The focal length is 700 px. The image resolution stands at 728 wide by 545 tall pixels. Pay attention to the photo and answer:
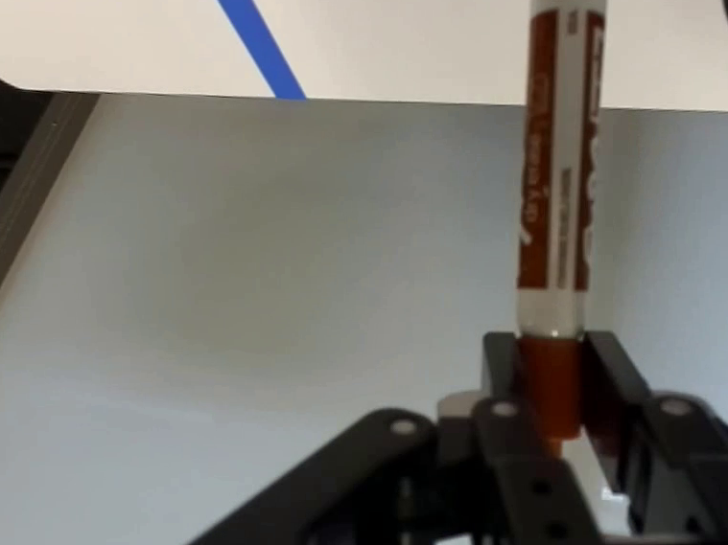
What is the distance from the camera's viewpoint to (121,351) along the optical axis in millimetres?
1179

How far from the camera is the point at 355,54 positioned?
0.417m

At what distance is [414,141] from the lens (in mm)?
1153

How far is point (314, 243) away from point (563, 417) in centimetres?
99.1

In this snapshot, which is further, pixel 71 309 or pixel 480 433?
pixel 71 309

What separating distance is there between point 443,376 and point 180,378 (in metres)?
0.422

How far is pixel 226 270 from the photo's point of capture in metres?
1.171

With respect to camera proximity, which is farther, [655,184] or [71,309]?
[71,309]

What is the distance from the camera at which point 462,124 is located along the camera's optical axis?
1135 mm

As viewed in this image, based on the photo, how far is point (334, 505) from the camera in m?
0.098

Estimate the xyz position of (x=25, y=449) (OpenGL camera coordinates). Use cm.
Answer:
(-54.5, -28.8, -117.4)

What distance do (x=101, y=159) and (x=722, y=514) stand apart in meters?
1.428

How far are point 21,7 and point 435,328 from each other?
66.7cm

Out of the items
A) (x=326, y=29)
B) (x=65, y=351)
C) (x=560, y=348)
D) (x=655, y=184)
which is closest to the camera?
(x=560, y=348)

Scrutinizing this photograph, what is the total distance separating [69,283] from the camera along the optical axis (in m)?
1.283

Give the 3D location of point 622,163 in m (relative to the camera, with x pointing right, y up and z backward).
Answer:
(0.382, 0.161, -1.020)

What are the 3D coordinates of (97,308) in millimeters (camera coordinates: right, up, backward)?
(-451, -63, -1235)

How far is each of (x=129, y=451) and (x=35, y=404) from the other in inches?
8.56

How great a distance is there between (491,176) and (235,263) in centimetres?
43.6

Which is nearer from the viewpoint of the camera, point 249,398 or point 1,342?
point 249,398

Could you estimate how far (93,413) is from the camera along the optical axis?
115.2 centimetres

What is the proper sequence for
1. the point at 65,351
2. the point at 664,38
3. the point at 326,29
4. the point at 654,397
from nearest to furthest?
1. the point at 654,397
2. the point at 664,38
3. the point at 326,29
4. the point at 65,351

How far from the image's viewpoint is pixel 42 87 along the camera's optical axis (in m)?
0.552
